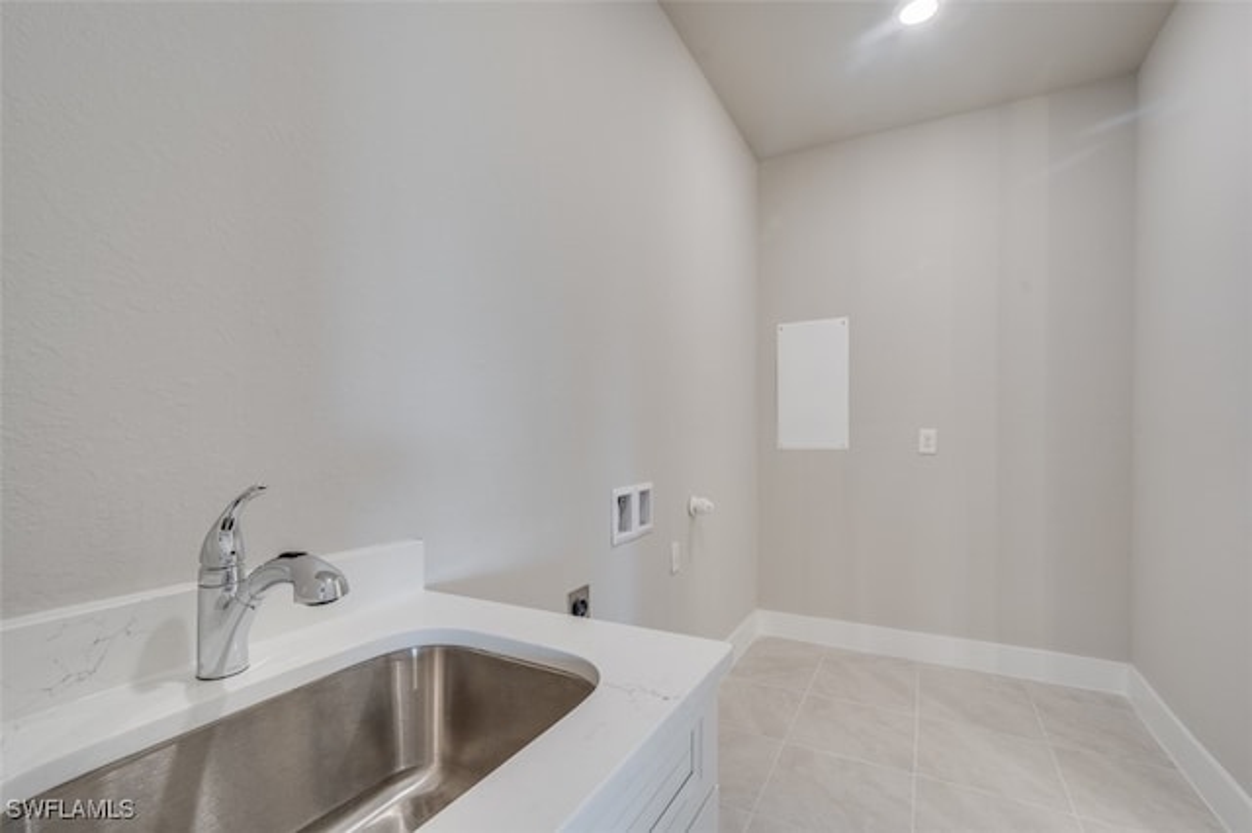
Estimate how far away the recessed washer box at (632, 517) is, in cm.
171.5
